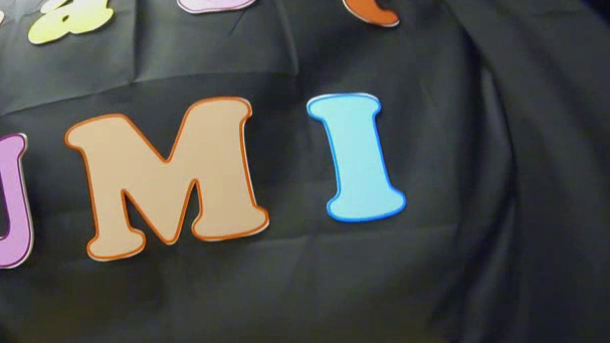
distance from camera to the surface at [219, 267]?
Approximately 55.1 cm.
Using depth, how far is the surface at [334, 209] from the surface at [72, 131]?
Approximately 54.2 cm.
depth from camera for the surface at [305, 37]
Roughly 67.7 cm.
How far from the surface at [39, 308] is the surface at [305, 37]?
Just about 89.4 cm.
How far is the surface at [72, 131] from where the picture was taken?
Close to 51.5 cm.
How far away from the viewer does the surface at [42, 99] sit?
50.8 cm from the camera.
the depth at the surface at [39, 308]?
Depth: 44.7 cm.
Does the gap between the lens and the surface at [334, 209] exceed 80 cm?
No
